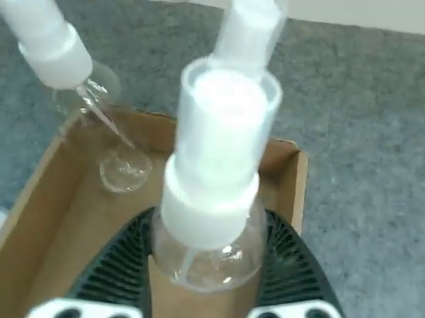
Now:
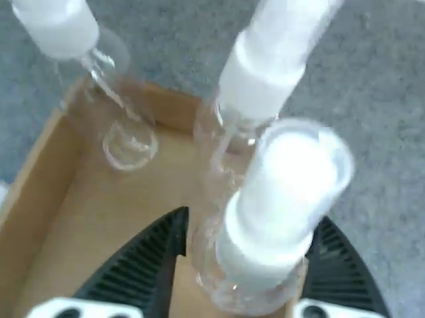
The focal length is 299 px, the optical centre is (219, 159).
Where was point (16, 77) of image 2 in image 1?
[20, 116]
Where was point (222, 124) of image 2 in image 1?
moved
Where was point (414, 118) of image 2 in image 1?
[392, 131]
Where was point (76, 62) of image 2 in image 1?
[72, 90]
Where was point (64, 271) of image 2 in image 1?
[62, 296]
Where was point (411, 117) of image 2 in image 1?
[389, 130]
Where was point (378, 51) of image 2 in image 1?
[352, 73]
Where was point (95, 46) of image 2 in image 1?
[89, 77]
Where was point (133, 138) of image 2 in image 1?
[128, 163]
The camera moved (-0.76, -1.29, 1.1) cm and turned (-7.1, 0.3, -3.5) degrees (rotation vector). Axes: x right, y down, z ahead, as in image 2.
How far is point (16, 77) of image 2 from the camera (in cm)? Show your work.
Same point in image 1: (20, 116)
Lens distortion: small
Without the rotation = (20, 116) rotated by (7.1, -0.3, 3.5) degrees = (16, 64)
Disparity in y = 64 - 77 = -13 px
Pixels from centre = 64 - 159 = -95 px
Depth = (focal length × move down - pixels from centre × move ahead) / disparity = (299 × (-1.29) - (-95) × 1.1) / (-13) = (-385.71 - (-104.5)) / (-13) = -281.21 / (-13) = 21.6 cm
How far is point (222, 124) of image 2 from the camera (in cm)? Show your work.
Same point in image 1: it moved, so can't triangulate
Estimated depth ≈ 11.4 cm
